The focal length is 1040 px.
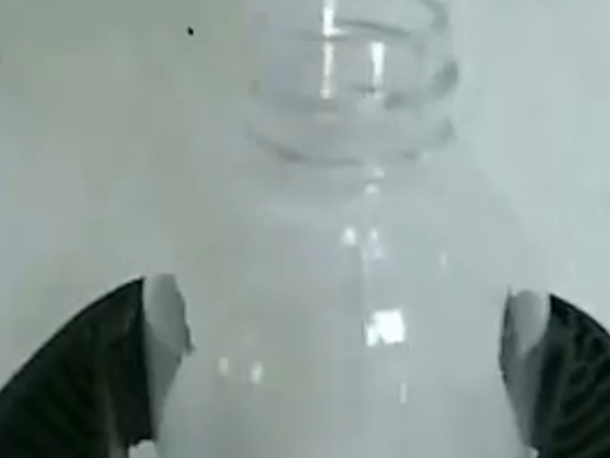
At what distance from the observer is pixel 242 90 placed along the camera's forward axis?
16.8 cm

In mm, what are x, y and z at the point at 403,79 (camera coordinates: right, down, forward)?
(16, -24, 165)

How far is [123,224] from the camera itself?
0.178 m

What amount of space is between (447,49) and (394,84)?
0.034 ft

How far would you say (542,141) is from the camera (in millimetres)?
172

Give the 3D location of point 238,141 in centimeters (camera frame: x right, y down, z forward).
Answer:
(-1.1, -1.4, 17.0)

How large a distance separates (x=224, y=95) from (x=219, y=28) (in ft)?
0.036

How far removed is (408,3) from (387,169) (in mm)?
26

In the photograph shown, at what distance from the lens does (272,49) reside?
6.50 inches

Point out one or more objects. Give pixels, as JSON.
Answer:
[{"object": "uncapped clear bottle", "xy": [344, 233]}]

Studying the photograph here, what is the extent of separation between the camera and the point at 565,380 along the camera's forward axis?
11.5 centimetres

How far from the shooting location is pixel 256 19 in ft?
0.538

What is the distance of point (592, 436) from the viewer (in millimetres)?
106

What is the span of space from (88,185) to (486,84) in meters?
0.068

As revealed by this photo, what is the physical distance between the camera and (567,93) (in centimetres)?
16.8

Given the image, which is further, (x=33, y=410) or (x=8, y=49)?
(x=8, y=49)
